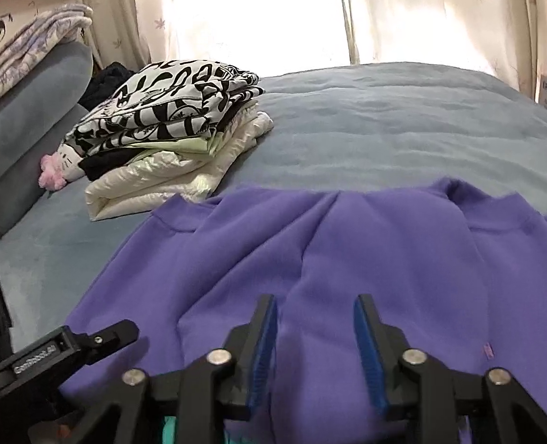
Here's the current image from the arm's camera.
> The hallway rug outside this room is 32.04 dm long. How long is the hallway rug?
32.04 dm
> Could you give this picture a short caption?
A gripper reaches toward a purple garment spread on a bed beside a stack of folded fabrics.
> What is the distance between the camera and the bed at pixel column 386, row 128 (m)?
0.49 meters
> Which is closest to the camera between the surface at column 304, row 164 and the purple sweatshirt at pixel column 362, row 279?
The purple sweatshirt at pixel column 362, row 279
> What's the z-distance of the surface at column 275, row 49 from the camera (m)?
1.12 meters
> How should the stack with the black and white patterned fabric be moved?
Support it from underneath, keeping it level
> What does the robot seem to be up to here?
Handling or folding laundry
